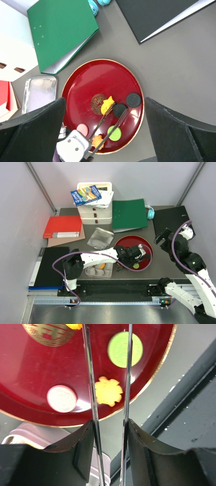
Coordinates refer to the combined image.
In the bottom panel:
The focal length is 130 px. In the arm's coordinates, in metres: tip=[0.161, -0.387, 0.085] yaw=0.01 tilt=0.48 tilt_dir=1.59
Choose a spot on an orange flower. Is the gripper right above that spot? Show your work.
Orange flower: pixel (108, 391)
Where the gripper would land: (111, 404)
Error right in the picture ≈ -0.004 m
Error up in the picture ≈ 0.021 m
Picture right, in the arm's axes = (cos(yaw), sin(yaw)) = (cos(0.01), sin(0.01)) = (1.000, 0.010)
Picture up, in the arm's axes = (-sin(yaw), cos(yaw)) = (-0.010, 1.000)
Move = error right × picture right + error up × picture up = -0.004 × (1.000, 0.010) + 0.021 × (-0.010, 1.000) = (-0.004, 0.021) m
Goal = tip + move = (0.161, -0.387) + (-0.004, 0.021) = (0.157, -0.366) m
Distance to move = √((-0.004)² + 0.021²) = 0.021 m
Lined up (within 0.02 m)? 0.021 ≥ 0.02, so no
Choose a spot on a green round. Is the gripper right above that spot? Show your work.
Green round: pixel (125, 349)
Where the gripper would land: (111, 404)
Error right in the picture ≈ 0.020 m
Error up in the picture ≈ 0.076 m
Picture right, in the arm's axes = (cos(yaw), sin(yaw)) = (cos(0.01), sin(0.01)) = (1.000, 0.010)
Picture up, in the arm's axes = (-sin(yaw), cos(yaw)) = (-0.010, 1.000)
Move = error right × picture right + error up × picture up = 0.020 × (1.000, 0.010) + 0.076 × (-0.010, 1.000) = (0.019, 0.076) m
Goal = tip + move = (0.161, -0.387) + (0.019, 0.076) = (0.180, -0.311) m
Distance to move = √(0.019² + 0.076²) = 0.078 m
Lined up (within 0.02 m)? 0.078 ≥ 0.02, so no
